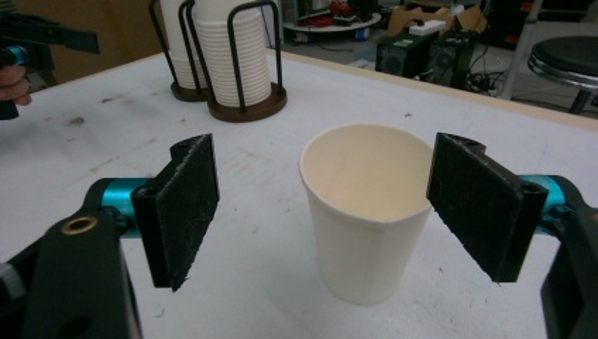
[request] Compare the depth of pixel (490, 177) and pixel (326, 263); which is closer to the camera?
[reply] Pixel (490, 177).
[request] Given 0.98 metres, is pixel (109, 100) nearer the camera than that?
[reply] Yes.
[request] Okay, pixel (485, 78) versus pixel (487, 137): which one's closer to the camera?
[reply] Pixel (487, 137).
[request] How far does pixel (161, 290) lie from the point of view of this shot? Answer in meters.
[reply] 0.206 metres.
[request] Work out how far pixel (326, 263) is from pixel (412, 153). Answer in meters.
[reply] 0.080 metres.
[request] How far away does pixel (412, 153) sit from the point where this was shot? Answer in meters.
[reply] 0.167 metres.
